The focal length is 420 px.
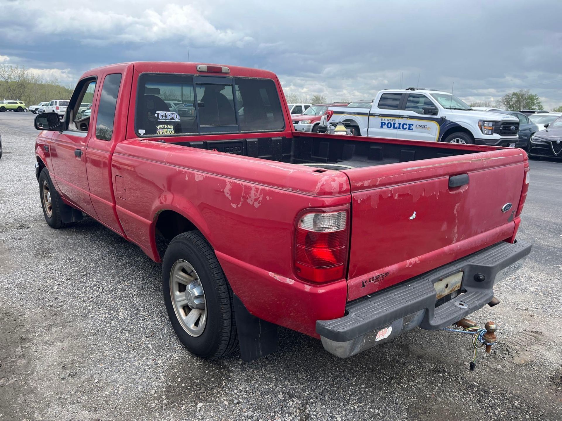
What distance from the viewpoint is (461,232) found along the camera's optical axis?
2604 millimetres

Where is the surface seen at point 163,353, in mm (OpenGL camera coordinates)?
(-823, -1006, -2957)

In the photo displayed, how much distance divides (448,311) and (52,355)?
2.64 m

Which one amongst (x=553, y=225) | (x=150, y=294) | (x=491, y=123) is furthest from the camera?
(x=491, y=123)

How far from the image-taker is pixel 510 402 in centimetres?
250

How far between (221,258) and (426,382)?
1.53 meters

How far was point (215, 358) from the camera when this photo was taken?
9.09ft

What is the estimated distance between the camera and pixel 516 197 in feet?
9.89

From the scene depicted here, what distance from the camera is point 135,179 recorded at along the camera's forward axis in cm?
319

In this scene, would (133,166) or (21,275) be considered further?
(21,275)

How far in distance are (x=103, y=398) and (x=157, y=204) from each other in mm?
1261

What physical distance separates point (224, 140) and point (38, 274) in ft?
7.60

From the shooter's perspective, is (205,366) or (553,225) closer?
(205,366)

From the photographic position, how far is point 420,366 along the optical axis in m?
2.84

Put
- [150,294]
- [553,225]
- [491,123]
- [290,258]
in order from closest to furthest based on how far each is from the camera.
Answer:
[290,258] → [150,294] → [553,225] → [491,123]

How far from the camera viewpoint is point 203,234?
2566mm

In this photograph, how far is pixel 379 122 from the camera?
13602 millimetres

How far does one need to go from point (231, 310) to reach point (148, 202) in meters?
1.08

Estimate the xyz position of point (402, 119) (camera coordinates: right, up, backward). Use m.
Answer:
(3.74, 2.79, -12.93)

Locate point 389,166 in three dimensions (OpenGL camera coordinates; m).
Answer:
(0.55, 0.22, -2.12)

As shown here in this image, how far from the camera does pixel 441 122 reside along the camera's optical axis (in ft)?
39.9

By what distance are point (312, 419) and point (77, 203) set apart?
140 inches
